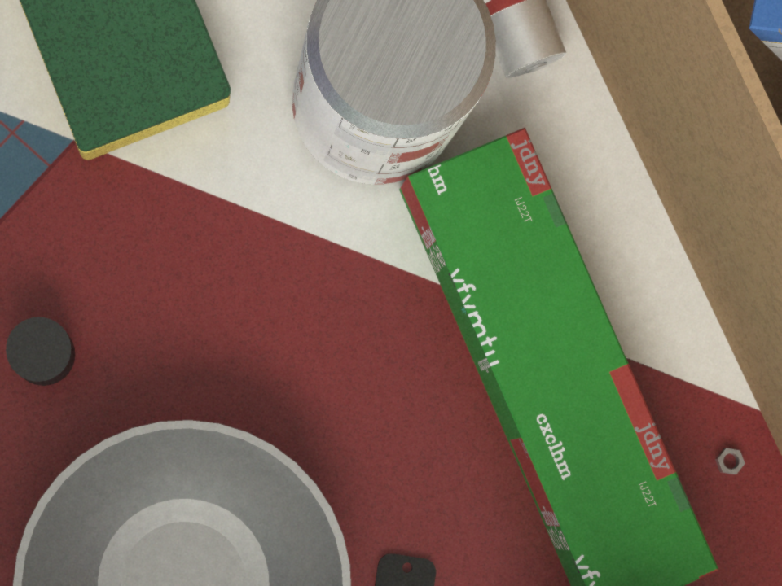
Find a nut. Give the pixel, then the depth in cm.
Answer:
(737,456), 89.4 cm

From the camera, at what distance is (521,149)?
860 mm

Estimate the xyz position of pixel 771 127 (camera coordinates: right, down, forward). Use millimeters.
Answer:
(124, -54, 735)

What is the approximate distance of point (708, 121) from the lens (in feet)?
2.604

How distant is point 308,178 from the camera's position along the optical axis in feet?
2.925

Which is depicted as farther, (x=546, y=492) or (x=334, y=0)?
(x=546, y=492)

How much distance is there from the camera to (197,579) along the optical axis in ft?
2.857

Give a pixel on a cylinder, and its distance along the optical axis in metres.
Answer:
[40,351], 0.847 metres

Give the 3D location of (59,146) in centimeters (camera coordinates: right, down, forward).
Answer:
(-22.7, -10.0, 154.1)

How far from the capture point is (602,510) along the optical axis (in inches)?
33.48

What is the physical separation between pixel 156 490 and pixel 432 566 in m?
0.112

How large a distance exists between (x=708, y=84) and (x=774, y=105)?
14.1cm

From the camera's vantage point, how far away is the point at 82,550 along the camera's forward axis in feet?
2.824

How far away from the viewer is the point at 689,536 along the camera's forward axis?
852 mm

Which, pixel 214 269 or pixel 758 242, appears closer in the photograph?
pixel 758 242

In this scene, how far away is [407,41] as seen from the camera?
776 mm

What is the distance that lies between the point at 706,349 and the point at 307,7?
0.210 m

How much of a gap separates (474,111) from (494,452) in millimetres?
137

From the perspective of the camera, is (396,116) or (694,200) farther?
(694,200)
